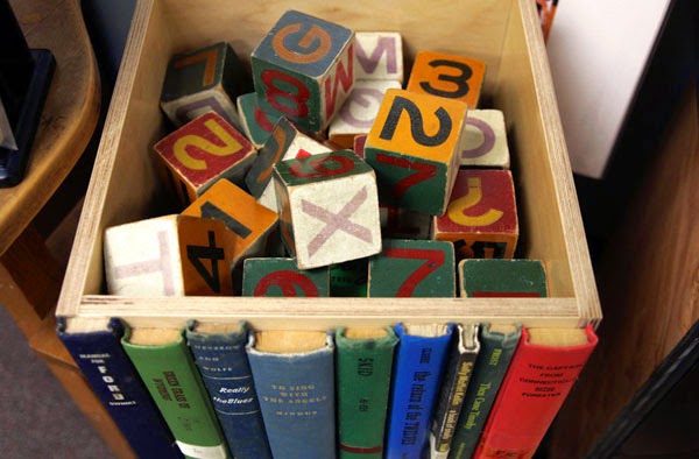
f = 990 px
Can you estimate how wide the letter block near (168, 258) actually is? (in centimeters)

3.8cm

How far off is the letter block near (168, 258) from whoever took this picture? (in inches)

18.8in

